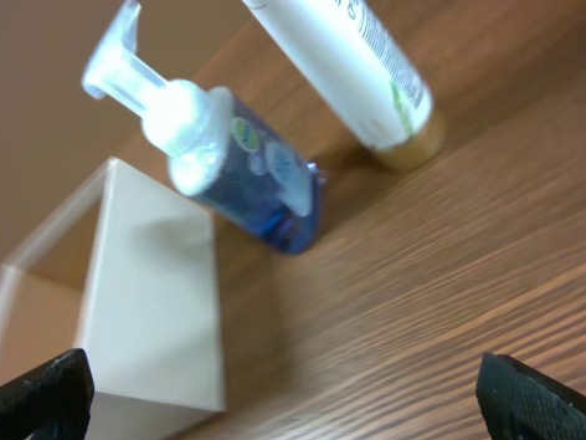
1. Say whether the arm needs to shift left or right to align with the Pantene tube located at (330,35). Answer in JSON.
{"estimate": "right"}
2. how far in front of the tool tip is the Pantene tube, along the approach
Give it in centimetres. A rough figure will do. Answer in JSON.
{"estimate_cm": 14}
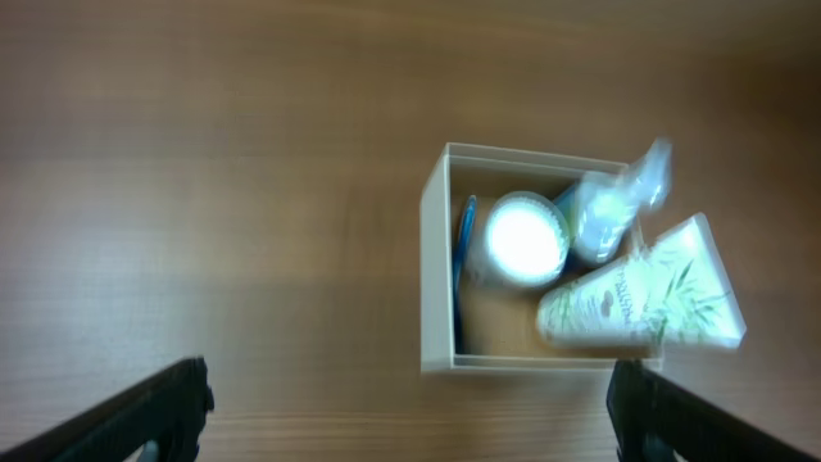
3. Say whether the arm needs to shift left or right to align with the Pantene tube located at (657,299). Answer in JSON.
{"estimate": "right"}
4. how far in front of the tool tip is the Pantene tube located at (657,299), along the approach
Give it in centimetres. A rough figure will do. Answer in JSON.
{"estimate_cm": 17}
